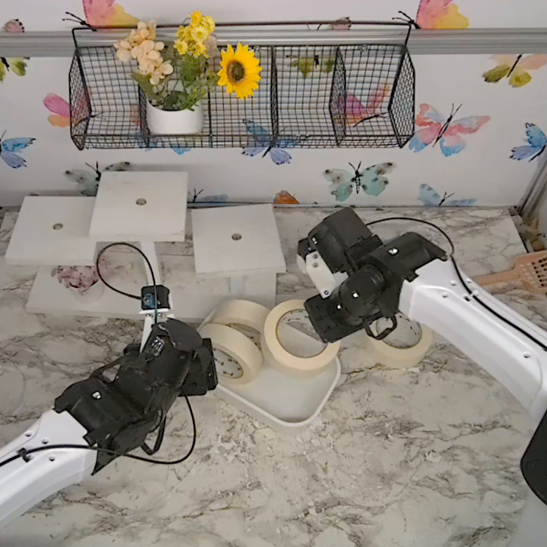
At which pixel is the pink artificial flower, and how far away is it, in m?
(78, 276), 0.988 m
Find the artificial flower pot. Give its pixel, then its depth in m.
(175, 91), 0.944 m
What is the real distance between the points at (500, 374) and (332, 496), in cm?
42.1
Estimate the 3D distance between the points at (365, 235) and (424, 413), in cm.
41.4
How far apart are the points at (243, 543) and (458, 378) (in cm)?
45.5
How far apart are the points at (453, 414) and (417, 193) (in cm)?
50.6
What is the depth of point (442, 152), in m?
1.163
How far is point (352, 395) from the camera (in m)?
0.959
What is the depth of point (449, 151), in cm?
116.0
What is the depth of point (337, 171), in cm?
121.0
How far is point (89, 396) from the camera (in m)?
0.577
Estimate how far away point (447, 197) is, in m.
1.258
